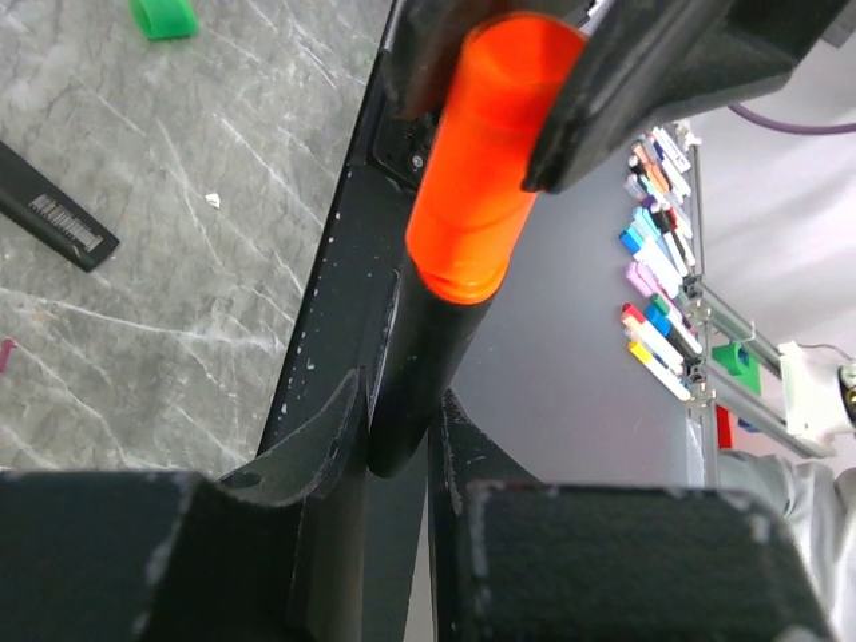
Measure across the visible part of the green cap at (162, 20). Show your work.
Physical size ~ 3.4 cm
Edge pixels: (135, 20), (195, 20)
Size in pixels = 195 - 135 = 60 px
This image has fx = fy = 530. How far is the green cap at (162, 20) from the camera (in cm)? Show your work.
Depth = focal length * physical size / size in pixels = 530 * 3.4 / 60 = 30.0 cm
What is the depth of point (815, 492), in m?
0.903
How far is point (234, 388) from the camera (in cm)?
30.3
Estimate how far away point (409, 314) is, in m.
0.090
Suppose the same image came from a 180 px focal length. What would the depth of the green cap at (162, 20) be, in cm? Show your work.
Depth = focal length * physical size / size in pixels = 180 * 3.4 / 60 = 10.2 cm
